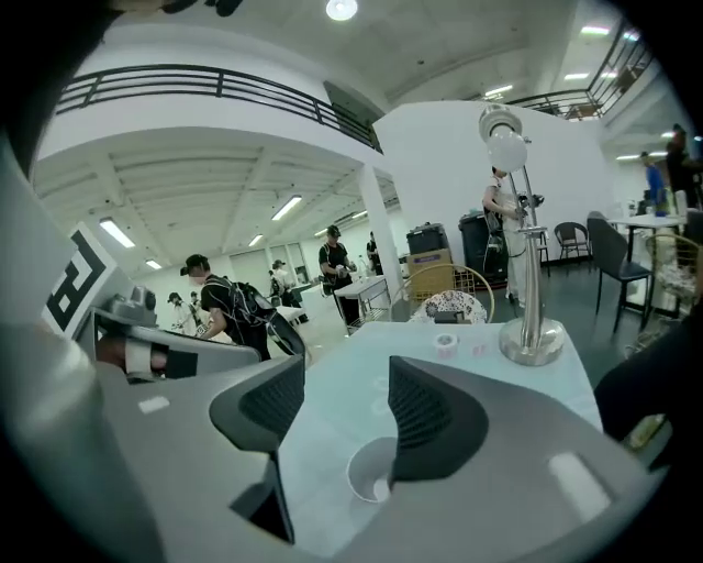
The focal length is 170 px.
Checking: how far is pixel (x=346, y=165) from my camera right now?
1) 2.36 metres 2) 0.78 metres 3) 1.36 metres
1) 2.36 metres
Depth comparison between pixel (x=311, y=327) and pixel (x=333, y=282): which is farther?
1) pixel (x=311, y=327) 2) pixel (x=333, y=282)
1) pixel (x=311, y=327)
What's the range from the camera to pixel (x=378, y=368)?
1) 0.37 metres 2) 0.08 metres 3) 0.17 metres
1) 0.37 metres
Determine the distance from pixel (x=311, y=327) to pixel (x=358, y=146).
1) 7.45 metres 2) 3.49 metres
2) 3.49 metres
